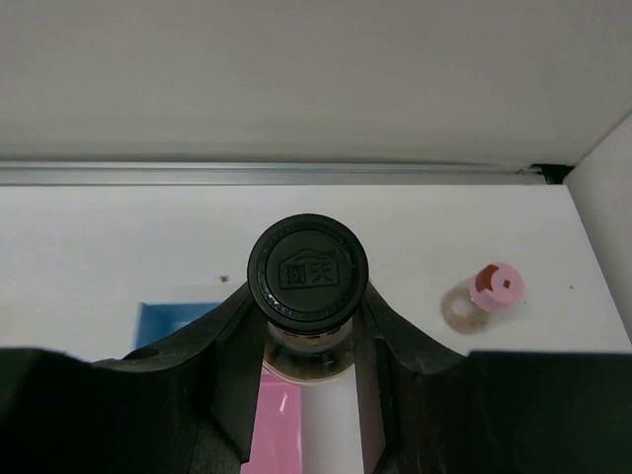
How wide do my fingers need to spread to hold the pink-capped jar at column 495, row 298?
Approximately 4.4 centimetres.

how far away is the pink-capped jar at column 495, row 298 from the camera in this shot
Approximately 40.1 centimetres.

